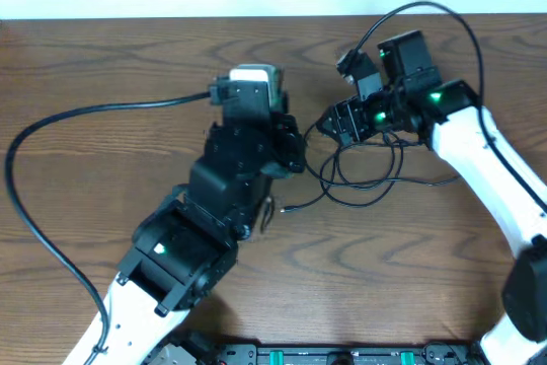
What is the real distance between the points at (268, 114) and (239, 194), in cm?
13.5
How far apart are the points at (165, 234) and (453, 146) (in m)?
0.332
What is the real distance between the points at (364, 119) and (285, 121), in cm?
23.9
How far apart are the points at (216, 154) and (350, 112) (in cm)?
34.6
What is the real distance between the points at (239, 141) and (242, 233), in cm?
10.8
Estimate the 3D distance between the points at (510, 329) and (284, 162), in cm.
34.9
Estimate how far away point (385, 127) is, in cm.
68.9
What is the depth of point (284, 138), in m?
0.492
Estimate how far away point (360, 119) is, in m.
0.701
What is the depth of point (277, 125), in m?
0.493
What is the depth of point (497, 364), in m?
0.648
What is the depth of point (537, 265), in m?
0.422
